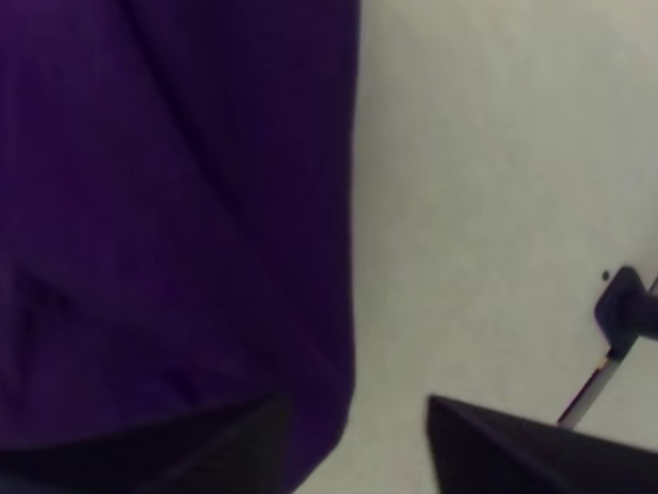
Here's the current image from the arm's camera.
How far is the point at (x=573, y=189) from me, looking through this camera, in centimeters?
The depth is 25.6cm.

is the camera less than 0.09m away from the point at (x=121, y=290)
no

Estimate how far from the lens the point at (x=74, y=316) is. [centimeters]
About 18.2cm.

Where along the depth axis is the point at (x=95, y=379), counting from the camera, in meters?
0.188m from the camera.

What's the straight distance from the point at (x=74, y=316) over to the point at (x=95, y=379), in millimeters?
Around 29mm, point to point.

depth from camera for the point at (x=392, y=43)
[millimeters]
Close to 217mm.

